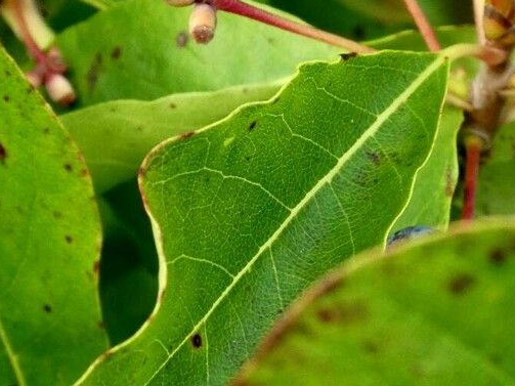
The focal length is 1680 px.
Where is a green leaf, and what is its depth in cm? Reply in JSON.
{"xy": [273, 209], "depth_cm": 17.4}
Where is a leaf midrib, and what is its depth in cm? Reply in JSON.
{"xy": [306, 201], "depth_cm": 17.5}
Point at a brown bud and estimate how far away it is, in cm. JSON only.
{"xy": [503, 13], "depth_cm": 18.0}
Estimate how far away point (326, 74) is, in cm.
17.7
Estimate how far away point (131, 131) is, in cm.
19.2
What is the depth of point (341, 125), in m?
0.179
